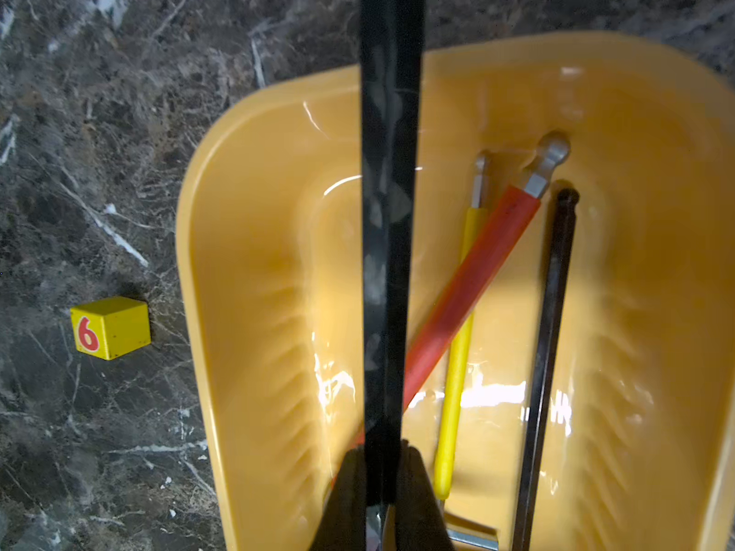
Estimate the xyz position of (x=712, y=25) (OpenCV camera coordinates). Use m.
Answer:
(0.122, -0.082, 0.106)

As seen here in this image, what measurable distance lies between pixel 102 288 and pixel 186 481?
15.9 cm

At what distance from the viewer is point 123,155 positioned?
20.9cm

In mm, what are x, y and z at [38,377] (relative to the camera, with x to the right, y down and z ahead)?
(-303, 88, 294)

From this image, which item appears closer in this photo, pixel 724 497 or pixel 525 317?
pixel 724 497

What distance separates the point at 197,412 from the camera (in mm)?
234

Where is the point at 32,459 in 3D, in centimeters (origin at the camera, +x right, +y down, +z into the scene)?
(-34.5, 17.7, 32.7)

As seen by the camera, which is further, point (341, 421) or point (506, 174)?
point (341, 421)

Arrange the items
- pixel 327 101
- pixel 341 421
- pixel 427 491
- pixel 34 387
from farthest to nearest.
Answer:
pixel 34 387, pixel 341 421, pixel 327 101, pixel 427 491

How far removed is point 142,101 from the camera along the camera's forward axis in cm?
19.6

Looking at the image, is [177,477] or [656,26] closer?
[656,26]

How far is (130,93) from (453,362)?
242mm

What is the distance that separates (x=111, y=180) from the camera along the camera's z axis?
21.6cm

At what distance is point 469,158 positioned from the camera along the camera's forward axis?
0.444 ft

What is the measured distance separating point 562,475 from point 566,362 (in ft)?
0.180

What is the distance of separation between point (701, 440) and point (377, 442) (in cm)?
9.2

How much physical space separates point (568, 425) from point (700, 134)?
0.398 ft

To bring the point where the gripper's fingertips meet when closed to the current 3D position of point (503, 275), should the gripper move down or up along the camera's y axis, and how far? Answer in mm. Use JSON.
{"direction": "up", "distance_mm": 52}

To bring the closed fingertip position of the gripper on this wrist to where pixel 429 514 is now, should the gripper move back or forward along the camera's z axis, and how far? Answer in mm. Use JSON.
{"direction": "back", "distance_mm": 29}

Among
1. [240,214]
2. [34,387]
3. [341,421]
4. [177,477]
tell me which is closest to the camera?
[240,214]

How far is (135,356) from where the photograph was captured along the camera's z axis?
24.6cm

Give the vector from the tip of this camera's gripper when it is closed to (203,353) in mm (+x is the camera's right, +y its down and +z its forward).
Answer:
(-68, -24, 28)

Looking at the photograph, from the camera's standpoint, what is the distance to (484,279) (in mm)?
129

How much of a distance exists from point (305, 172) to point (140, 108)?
13.3 centimetres

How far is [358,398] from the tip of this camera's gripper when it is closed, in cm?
8.3

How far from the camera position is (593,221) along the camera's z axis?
12.5 cm

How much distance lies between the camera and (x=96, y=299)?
0.246 metres
